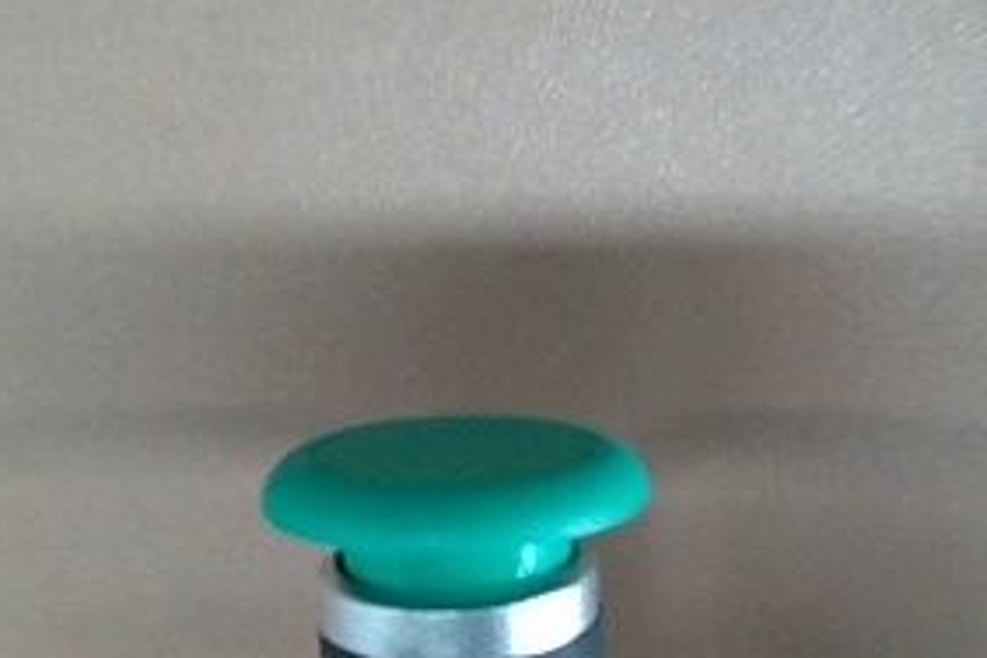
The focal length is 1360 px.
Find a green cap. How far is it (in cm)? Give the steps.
Position in the image: (446, 512)
Opposite edges: (267, 512), (635, 512)
Size in pixels = 635 - 267 = 368 px
True size ≈ 3.7 cm
Distance = focal length * true size / size in pixels = 1360 * 3.7 / 368 = 13.7 cm
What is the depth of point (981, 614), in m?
0.186
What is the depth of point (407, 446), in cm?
14.8
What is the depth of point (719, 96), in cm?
17.6
